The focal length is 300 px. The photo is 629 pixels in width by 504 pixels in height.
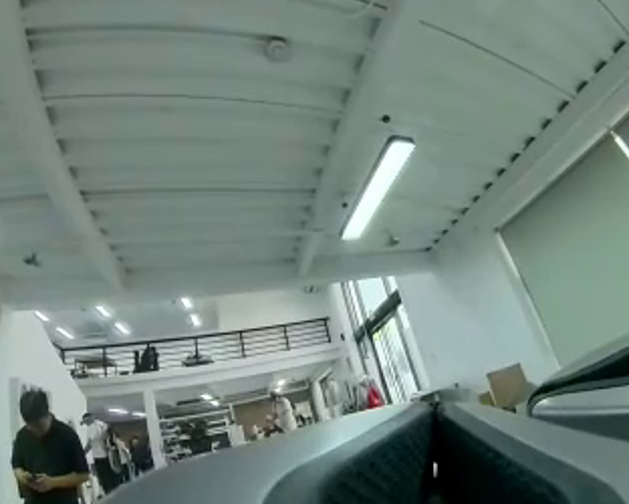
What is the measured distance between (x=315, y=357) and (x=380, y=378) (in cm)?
113.3

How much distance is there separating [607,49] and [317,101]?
2781mm

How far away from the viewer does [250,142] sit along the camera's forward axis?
2.606 m

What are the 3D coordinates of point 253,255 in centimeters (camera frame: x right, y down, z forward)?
(-80.0, 3.8, 418.1)

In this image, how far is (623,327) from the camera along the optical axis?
1.915 meters

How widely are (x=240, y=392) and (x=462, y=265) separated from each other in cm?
409.5

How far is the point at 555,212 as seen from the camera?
2.583 m

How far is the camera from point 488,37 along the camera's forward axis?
1.787 m

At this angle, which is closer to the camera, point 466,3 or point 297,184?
point 466,3

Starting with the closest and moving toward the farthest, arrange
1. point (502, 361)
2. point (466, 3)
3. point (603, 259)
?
point (466, 3)
point (603, 259)
point (502, 361)

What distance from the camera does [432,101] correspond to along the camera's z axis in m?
2.348

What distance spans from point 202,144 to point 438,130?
2.078 m

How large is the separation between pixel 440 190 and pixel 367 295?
93.94 inches

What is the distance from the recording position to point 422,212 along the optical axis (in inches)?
147.34

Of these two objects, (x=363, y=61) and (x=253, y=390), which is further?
(x=253, y=390)

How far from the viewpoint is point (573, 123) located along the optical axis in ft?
7.148

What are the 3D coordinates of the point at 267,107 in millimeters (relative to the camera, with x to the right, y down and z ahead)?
(-405, -1081, 2324)

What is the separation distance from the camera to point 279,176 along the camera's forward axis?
3019mm

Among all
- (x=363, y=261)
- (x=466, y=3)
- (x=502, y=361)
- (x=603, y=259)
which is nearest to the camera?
(x=466, y=3)

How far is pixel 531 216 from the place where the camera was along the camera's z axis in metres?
2.874

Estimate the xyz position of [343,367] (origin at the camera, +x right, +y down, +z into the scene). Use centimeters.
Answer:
(40.0, 189.1, 486.9)

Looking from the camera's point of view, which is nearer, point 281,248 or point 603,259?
point 603,259

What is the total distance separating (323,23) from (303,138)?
100.0 centimetres
